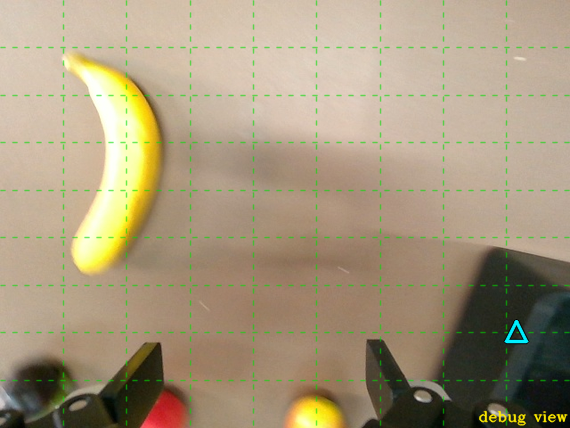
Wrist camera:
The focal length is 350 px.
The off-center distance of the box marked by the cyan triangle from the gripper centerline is 17.5cm to the right.
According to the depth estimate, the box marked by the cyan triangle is 24.6cm from the camera.
